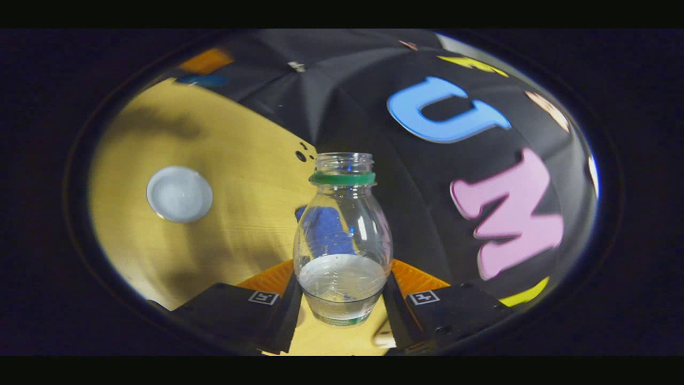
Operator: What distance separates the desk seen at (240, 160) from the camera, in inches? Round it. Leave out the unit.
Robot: 12
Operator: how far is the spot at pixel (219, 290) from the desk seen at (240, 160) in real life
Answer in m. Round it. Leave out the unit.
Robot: 0.31
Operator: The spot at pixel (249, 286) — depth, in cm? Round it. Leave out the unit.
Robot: 9
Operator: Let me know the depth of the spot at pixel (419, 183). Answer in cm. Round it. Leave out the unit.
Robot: 45
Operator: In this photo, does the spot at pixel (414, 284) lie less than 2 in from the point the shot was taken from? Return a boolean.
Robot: False
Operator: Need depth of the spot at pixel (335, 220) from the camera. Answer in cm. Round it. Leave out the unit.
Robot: 9
